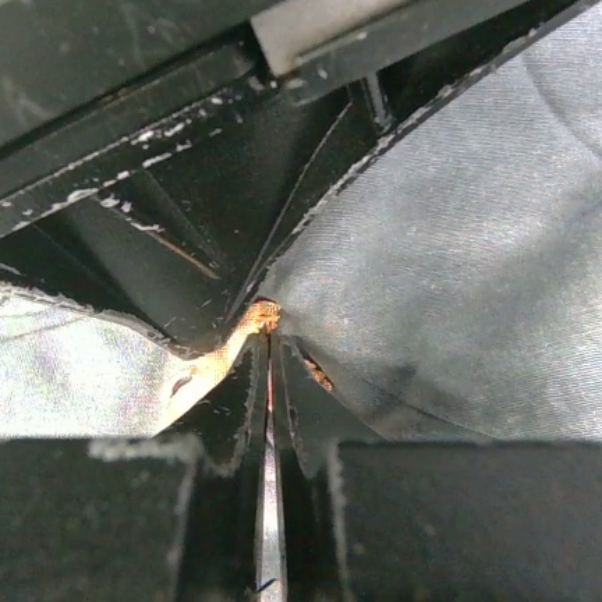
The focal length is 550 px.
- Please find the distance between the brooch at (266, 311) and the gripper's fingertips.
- About 0.010 metres
